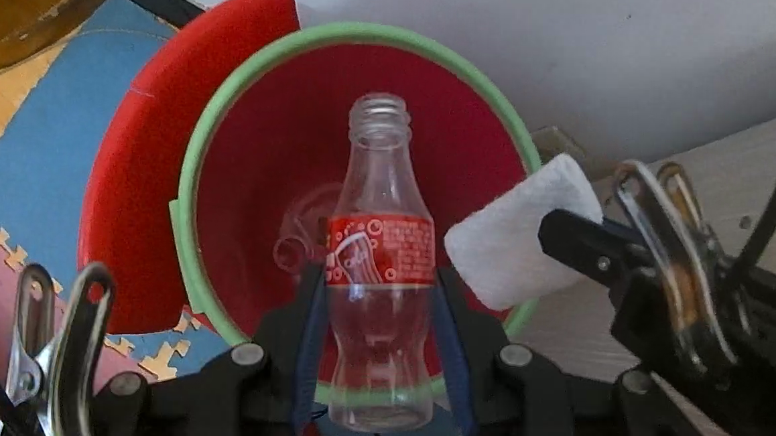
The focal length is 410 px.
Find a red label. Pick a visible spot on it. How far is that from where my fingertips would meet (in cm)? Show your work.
Where the fingertips would meet: pixel (374, 278), depth: about 13.1 cm
Red label: pixel (376, 247), depth: about 10.8 cm
Ahead = object depth - fingertip depth = 10.8 - 13.1 = -2.3 cm
Right of the fingertips: about 0.0 cm
Down from the fingertips: about -1.5 cm
Total distance = sqrt(ahead^2 + right^2 + down^2) = sqrt((-2.3)^2 + 0.0^2 + (-1.5)^2) = 2.7 cm
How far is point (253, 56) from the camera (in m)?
0.255
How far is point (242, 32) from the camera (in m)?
0.270
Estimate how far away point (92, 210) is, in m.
0.205
